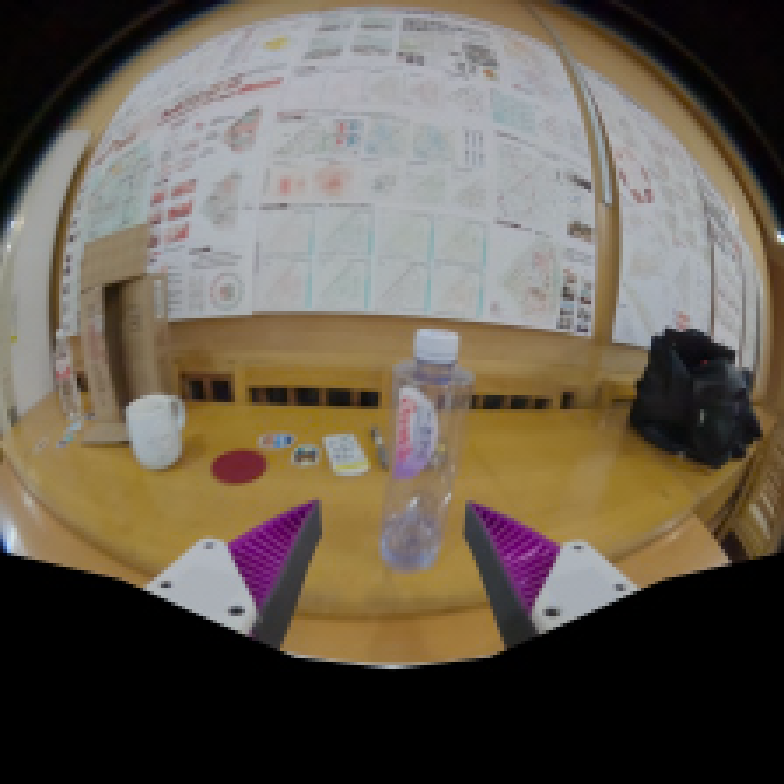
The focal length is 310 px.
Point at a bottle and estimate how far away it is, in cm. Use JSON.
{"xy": [432, 397], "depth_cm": 20.5}
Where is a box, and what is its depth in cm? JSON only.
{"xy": [134, 369], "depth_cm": 46.0}
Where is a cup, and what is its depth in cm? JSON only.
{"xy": [155, 421], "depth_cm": 33.4}
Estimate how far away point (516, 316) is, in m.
0.65
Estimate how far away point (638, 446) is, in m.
0.53
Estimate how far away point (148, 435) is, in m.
0.33
